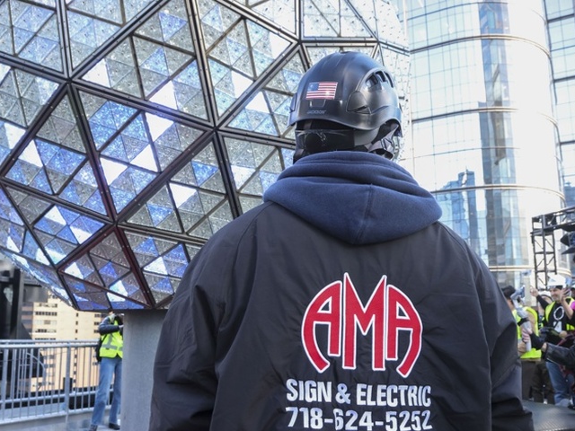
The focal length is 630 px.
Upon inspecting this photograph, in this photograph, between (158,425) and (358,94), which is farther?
(358,94)

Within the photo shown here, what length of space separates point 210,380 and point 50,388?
28.2 ft

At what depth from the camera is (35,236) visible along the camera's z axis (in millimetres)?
3618

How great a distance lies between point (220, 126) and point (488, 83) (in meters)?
35.0

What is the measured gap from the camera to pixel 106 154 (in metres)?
3.16

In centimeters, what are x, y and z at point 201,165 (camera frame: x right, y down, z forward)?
(-45, -26, 327)

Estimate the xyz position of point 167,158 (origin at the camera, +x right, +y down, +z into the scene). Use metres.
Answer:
(-0.62, -0.29, 3.20)

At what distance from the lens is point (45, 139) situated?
3.19 metres

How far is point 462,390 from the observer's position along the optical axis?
4.38 ft

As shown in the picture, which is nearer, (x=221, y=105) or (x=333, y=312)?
(x=333, y=312)

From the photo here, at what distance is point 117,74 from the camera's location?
10.1 ft

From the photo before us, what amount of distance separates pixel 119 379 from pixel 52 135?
5.02 meters

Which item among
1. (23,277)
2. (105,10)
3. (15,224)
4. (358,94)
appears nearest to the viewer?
(358,94)

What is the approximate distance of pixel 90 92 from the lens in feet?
10.1

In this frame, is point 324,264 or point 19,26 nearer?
point 324,264

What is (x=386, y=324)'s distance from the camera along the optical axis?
1291mm

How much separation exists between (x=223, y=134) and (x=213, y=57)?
15.3 inches

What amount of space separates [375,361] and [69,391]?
8581 mm

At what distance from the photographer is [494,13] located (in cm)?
3537

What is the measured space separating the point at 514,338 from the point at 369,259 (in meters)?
0.43

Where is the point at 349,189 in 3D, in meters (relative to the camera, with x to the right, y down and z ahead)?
(0.13, -0.06, 1.35)

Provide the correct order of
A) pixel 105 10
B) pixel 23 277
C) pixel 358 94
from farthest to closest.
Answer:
1. pixel 23 277
2. pixel 105 10
3. pixel 358 94

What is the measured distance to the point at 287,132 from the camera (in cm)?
335
